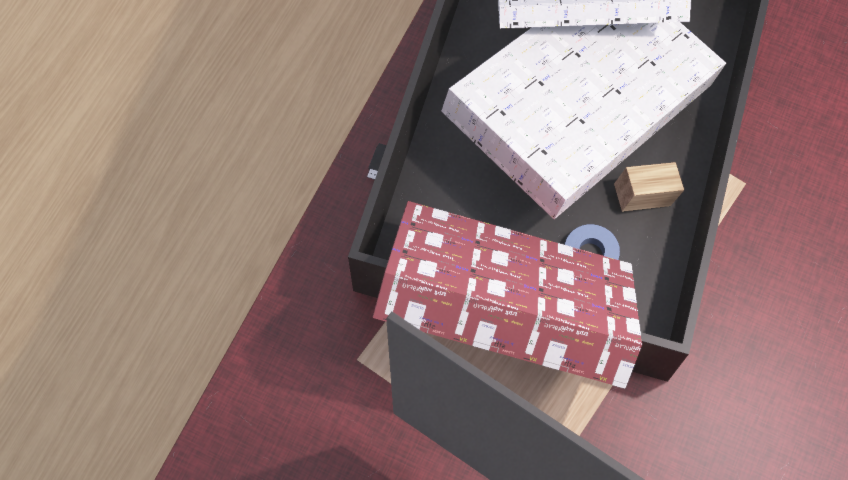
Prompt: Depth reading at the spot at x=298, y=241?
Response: ~1.50m

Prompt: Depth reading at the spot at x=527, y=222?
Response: ~1.51m

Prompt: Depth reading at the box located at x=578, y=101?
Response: ~1.43m

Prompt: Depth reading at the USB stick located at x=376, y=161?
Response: ~1.53m

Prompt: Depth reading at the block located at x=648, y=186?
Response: ~1.47m

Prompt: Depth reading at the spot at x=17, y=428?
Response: ~2.19m

